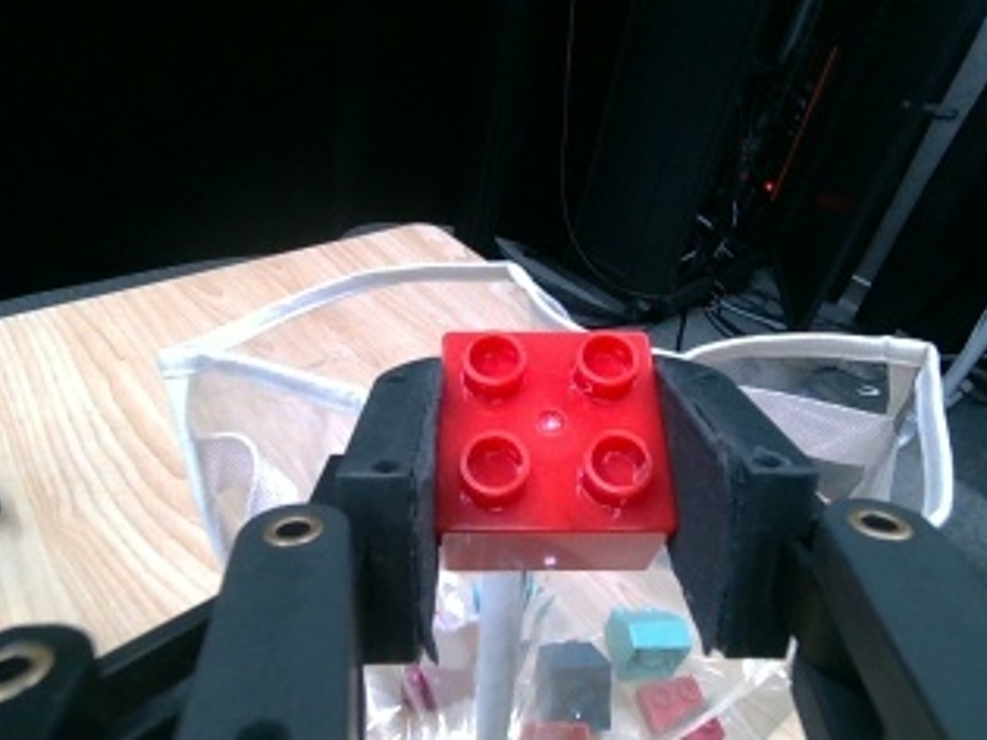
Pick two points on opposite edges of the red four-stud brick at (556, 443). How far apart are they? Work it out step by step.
True size: about 3.8 cm
Opposite edges: (556, 333), (556, 569)
Size in the image = 569 - 333 = 236 px
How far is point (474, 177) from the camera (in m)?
1.673
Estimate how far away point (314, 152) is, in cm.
148.3
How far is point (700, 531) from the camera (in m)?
0.082
